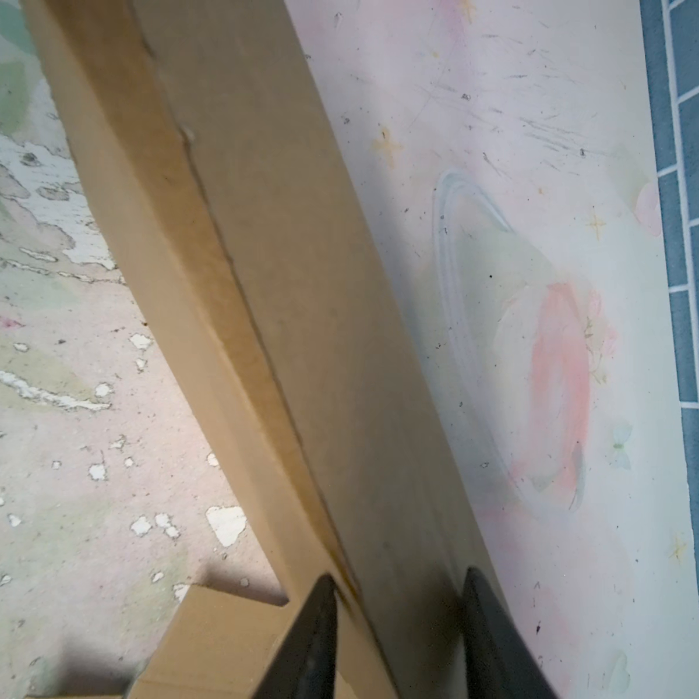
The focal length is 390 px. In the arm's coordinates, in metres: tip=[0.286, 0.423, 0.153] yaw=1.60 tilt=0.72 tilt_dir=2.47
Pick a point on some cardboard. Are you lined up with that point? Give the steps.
Cardboard: at (226, 209)
Where the gripper would land, going straight down: (389, 591)
Offset right in the picture: about -0.040 m
Offset up in the picture: about 0.073 m
Picture right, in the arm's axes = (cos(yaw), sin(yaw)) = (cos(1.60), sin(1.60)) = (-0.029, 1.000)
Picture up, in the arm's axes = (-sin(yaw), cos(yaw)) = (-1.000, -0.029)
Move = offset right * picture right + offset up * picture up = -0.040 * (-0.029, 1.000) + 0.073 * (-1.000, -0.029) = (-0.072, -0.042) m
New position = tip + move = (0.286, 0.423) + (-0.072, -0.042) = (0.214, 0.381) m
Length of the move = sqrt((-0.072)^2 + (-0.042)^2) = 0.083 m
Lined up (within 0.02 m)? 0.083 >= 0.02, so no
